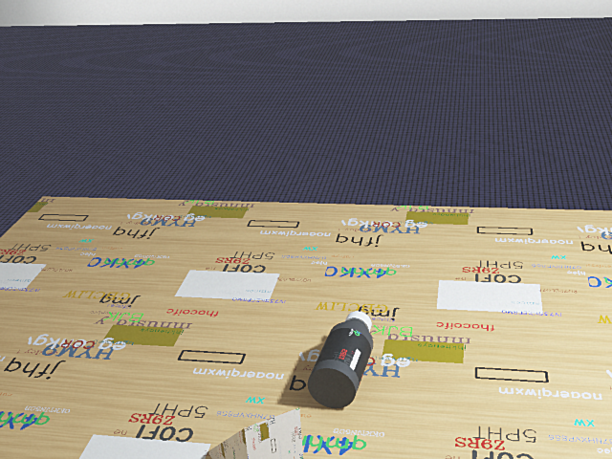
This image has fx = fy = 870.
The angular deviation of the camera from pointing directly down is 63 deg.
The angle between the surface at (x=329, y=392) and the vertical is 0 deg.
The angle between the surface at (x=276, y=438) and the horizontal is 90 deg.
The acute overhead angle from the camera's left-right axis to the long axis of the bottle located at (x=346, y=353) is 74 deg.
